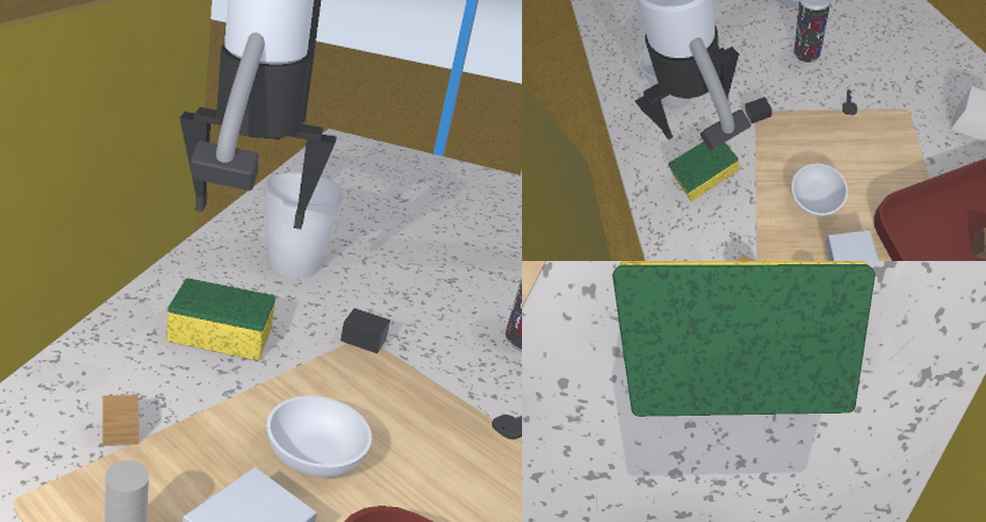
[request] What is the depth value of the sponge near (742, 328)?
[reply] 163 millimeters
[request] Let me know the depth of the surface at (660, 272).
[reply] 152 millimeters
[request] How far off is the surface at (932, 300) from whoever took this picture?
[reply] 204 millimeters
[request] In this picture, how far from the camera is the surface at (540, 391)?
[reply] 214 millimeters
